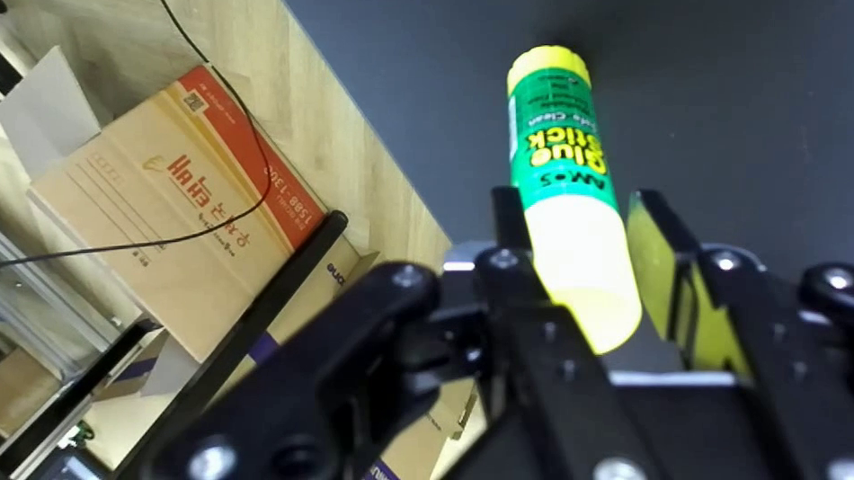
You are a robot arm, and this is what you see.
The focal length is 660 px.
Input: Not the length, the width: how wide is the cardboard box seen at (168,173) (centimeters)? Tell me briefly.
Output: 39.9 centimetres wide.
Input: Distance from the pale yellow cap seen at (544,56) to the cardboard box seen at (168,173) (centimeters)? Tell me briefly.
Output: Roughly 109.6 centimetres in a straight line.
Input: How far into the scene is the cardboard box seen at (168,173), counting from the camera (centimeters)? Tell me briefly.
Output: 117.9 centimetres.
Input: Please tell me the depth of the glue stick as seen from the camera. I need it in centimeters. Answer in a sentence.
Output: That's 17.9 centimetres.
